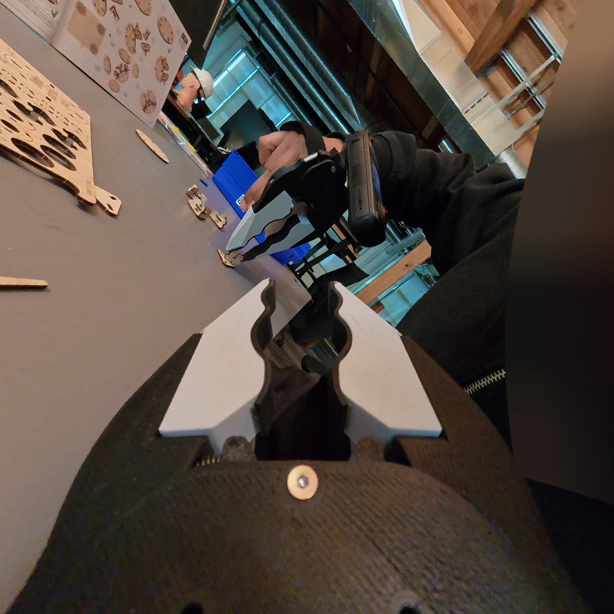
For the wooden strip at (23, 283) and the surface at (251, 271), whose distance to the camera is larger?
The surface at (251, 271)
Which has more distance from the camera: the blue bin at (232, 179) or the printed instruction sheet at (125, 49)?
The blue bin
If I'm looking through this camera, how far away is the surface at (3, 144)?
About 12.4 centimetres
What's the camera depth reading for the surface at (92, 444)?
About 8.0 centimetres
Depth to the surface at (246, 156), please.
About 239.9 centimetres
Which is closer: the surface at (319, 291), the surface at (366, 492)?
The surface at (366, 492)
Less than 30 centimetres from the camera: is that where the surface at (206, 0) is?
No
